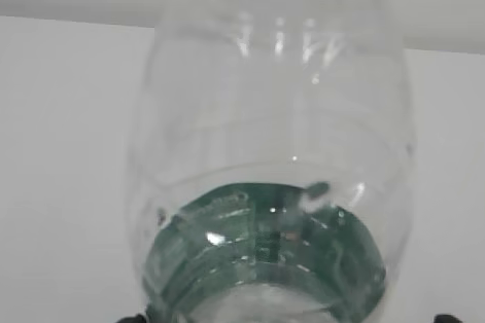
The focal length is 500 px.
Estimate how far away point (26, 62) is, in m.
0.330
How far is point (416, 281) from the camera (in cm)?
22.6
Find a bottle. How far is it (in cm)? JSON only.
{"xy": [257, 169], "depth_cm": 27.2}
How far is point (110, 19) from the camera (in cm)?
38.4
